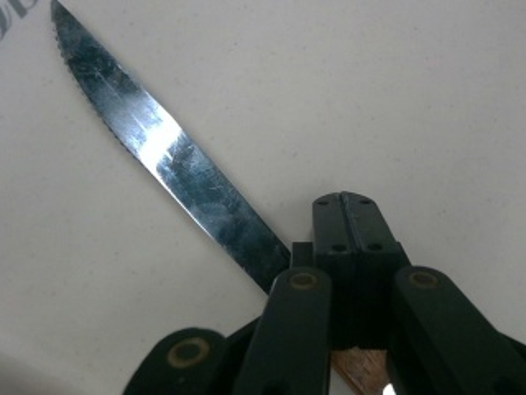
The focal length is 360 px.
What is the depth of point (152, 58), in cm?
11.0
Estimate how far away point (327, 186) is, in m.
0.117
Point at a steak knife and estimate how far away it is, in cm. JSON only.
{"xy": [161, 157], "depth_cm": 10.7}
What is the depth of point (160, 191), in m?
0.105
